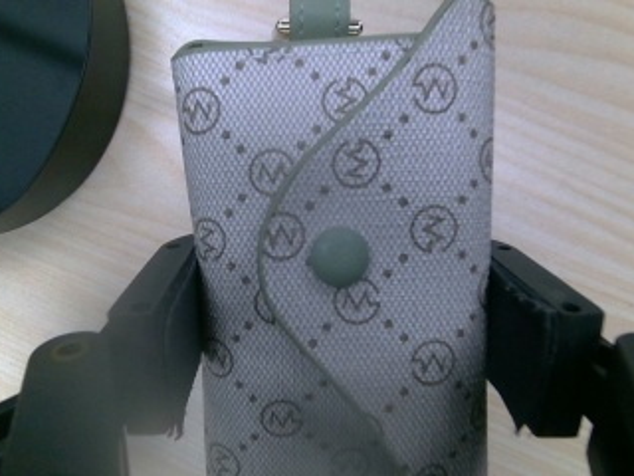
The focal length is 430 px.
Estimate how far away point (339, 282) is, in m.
0.07
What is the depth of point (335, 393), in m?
0.07
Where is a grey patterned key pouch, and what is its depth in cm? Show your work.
Position in the image: (337, 125)
Edge pixels: (197, 238), (488, 238)
Span in pixels = 488 - 197 = 291 px
Actual span ≈ 4.7 cm
Distance = focal length · actual span / span in pixels = 430 · 4.7 / 291 = 6.9 cm
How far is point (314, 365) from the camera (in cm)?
7.1
